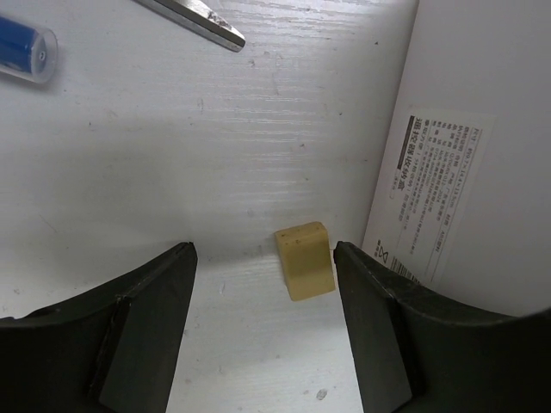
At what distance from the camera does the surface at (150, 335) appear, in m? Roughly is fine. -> 0.10m
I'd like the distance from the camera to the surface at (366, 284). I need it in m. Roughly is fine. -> 0.10m
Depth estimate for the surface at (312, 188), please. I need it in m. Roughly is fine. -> 0.15m
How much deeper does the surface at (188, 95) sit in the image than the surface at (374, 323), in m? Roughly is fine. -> 0.04m
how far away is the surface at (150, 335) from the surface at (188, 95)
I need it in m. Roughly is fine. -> 0.09m
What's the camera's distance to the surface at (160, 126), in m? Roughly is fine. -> 0.13m
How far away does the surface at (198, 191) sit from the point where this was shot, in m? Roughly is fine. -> 0.14m
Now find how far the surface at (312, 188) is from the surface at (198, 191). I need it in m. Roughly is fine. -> 0.05m
